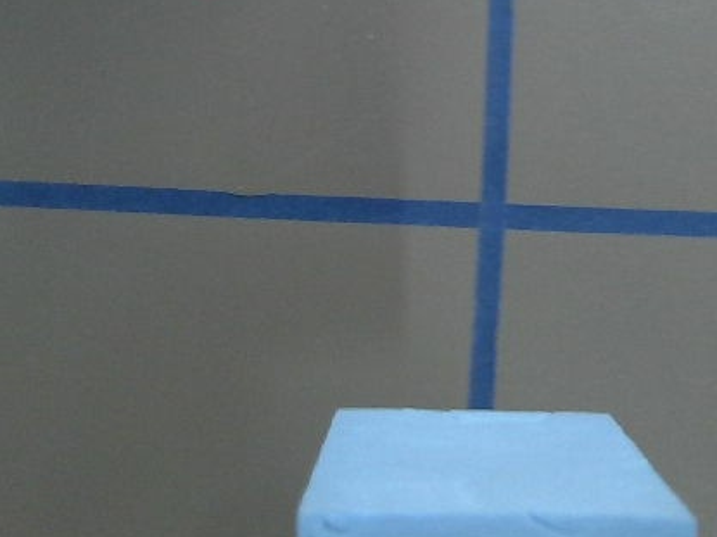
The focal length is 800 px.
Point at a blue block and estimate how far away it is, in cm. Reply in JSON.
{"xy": [422, 498], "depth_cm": 12.2}
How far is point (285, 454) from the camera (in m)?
0.298
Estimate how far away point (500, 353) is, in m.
0.301
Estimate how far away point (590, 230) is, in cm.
30.4
